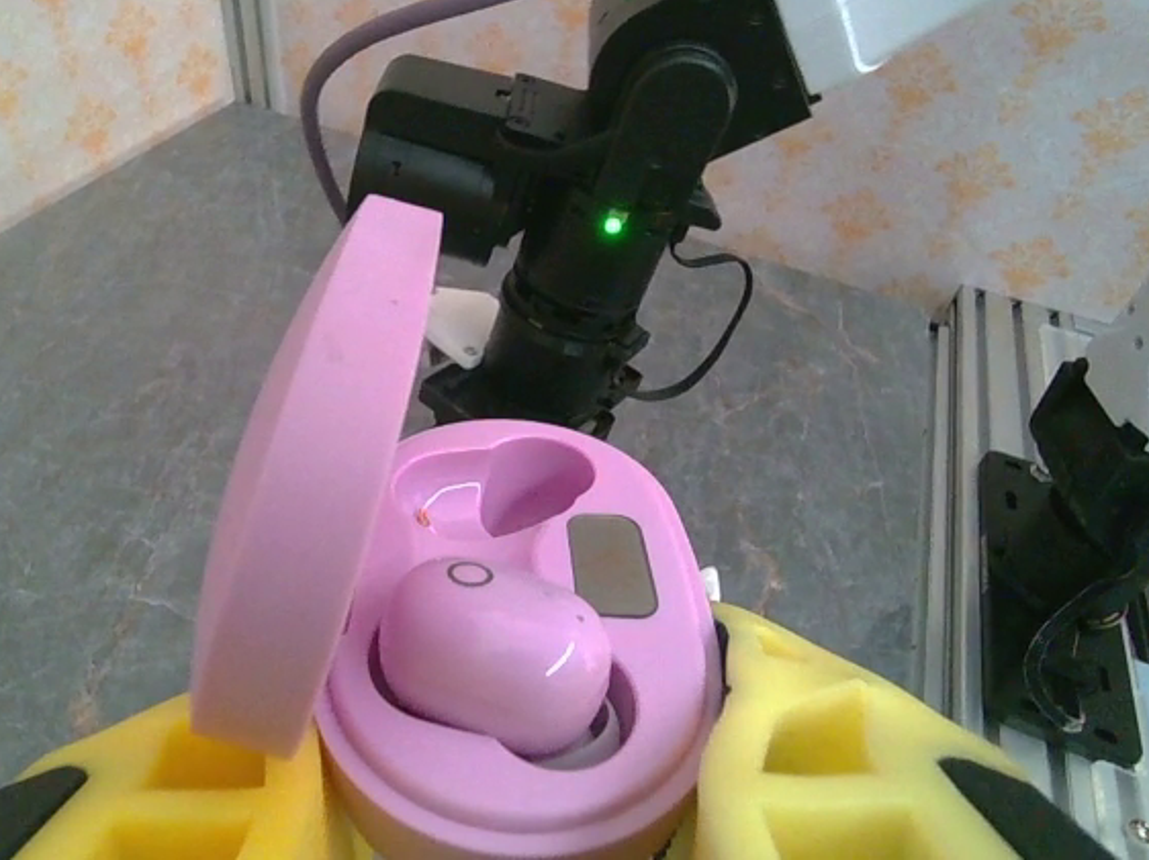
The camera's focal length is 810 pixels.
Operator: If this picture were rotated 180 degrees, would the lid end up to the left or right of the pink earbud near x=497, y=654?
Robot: right
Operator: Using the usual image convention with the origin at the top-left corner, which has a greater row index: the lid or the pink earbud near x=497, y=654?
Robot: the pink earbud
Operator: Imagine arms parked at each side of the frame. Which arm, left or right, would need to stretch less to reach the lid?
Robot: left
